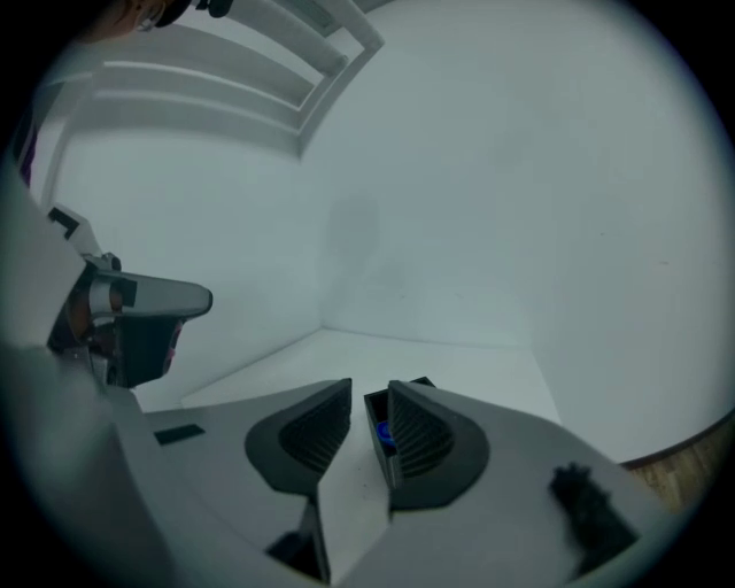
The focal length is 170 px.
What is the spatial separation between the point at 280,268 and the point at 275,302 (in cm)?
13.9

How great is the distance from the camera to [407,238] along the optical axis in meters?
0.500

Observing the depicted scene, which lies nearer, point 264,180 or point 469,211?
point 469,211

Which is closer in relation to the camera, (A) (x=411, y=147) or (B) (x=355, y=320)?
(A) (x=411, y=147)

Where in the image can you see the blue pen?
(381, 433)

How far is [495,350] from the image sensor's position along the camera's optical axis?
0.408 m

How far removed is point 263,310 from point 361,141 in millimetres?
711

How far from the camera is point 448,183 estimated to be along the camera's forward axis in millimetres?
402

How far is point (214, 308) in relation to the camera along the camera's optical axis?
0.439m

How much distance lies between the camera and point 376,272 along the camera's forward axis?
584 mm

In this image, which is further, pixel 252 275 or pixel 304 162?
pixel 304 162

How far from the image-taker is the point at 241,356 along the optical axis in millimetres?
505

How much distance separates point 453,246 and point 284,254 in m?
0.616

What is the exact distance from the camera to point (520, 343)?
0.377 meters

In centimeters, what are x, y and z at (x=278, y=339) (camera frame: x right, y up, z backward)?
(-35.8, -18.3, -63.2)

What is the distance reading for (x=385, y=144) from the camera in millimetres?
462

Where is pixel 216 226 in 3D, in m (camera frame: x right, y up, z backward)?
(-0.492, 0.215, -0.435)

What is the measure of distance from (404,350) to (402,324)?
3.74 inches
